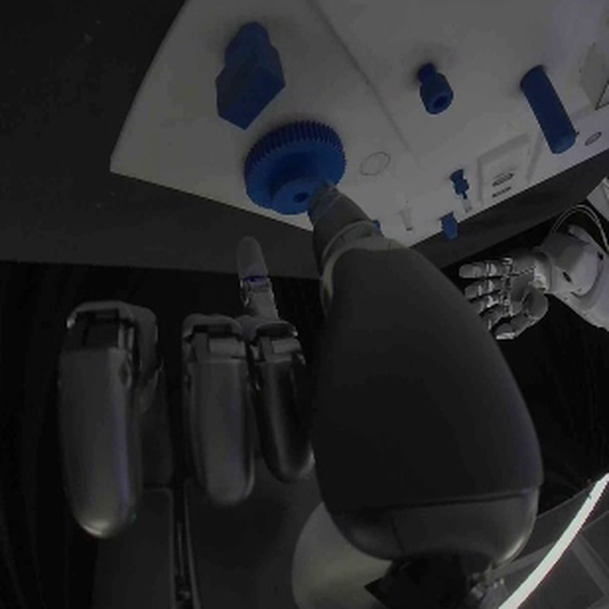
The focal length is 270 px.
Of pixel (477, 93) and the blue block at (249, 73), the shallower in depth is the blue block at (249, 73).
Measured from the camera, pixel (259, 164) is 12.8 centimeters away.
The offset in depth of pixel (552, 349) relative to pixel (493, 30) is 75.9 centimeters.
